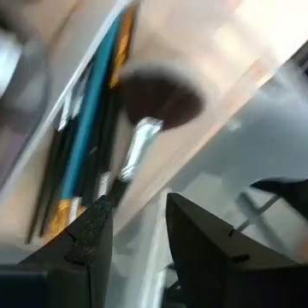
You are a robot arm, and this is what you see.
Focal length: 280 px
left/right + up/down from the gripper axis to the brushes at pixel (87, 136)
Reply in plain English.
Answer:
Slide 2.8 centimetres to the left and 0.8 centimetres up.
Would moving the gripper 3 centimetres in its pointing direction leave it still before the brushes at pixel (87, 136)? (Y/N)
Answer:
Y
